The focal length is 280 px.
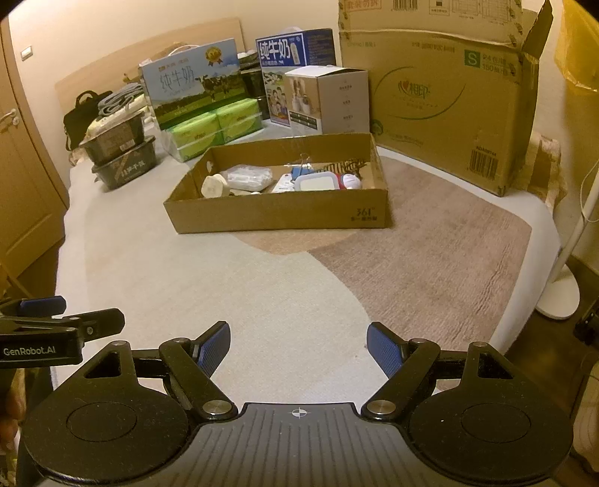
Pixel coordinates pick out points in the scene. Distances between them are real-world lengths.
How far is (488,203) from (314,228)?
315mm

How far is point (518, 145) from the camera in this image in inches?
14.30

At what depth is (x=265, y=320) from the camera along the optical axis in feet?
1.021

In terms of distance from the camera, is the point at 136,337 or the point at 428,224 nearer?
the point at 136,337

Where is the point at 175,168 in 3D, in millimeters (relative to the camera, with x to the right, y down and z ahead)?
(-322, -237, 657)

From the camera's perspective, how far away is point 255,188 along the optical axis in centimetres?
48.4

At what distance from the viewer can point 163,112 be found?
612mm

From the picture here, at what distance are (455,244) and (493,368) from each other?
327mm

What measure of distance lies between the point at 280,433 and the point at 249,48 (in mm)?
2175

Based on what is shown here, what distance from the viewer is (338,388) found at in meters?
0.245

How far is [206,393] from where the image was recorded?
2.44 inches

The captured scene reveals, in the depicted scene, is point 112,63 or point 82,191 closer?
point 82,191

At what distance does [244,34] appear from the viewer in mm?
1509

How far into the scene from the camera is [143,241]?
0.449 metres

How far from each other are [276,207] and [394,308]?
206mm

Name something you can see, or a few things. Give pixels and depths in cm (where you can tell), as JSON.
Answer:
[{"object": "white lidded case", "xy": [317, 182], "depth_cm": 39.9}, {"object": "shallow cardboard tray", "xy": [277, 215], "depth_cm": 39.6}, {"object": "clear plastic packet", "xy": [248, 175]}, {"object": "white lamp stand", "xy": [562, 284]}]

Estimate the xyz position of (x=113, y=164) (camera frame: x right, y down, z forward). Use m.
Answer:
(-0.502, -0.256, 0.606)

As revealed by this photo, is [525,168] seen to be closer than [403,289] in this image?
No
